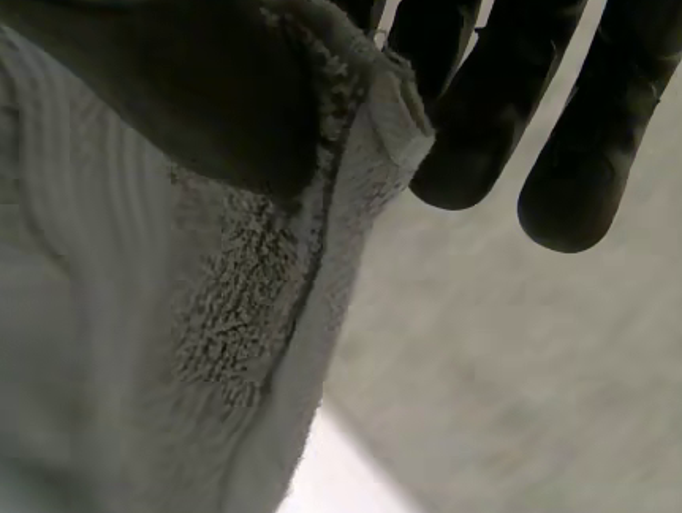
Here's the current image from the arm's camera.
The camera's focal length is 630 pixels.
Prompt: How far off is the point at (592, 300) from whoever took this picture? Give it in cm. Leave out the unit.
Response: 64.3

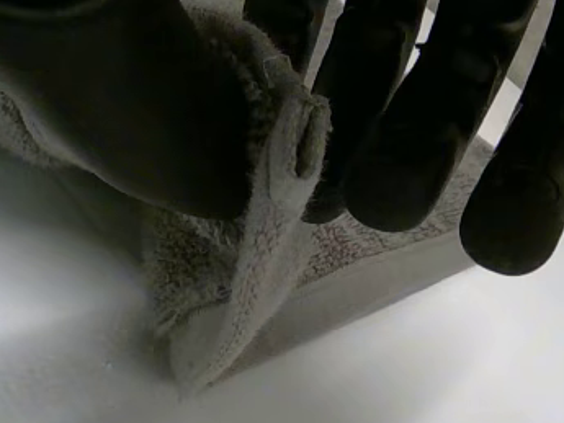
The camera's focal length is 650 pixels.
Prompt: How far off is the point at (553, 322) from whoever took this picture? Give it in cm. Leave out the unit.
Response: 29.8

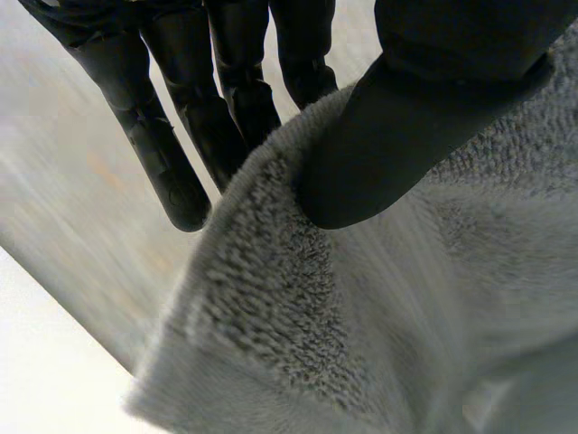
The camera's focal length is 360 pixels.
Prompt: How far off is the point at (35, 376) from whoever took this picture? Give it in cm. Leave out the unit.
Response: 60.8

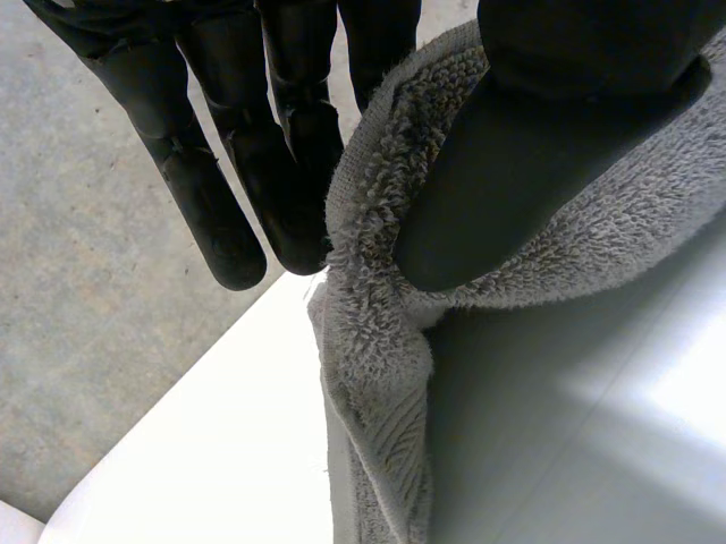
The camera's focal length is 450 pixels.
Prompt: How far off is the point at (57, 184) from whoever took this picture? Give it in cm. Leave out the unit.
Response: 54.7

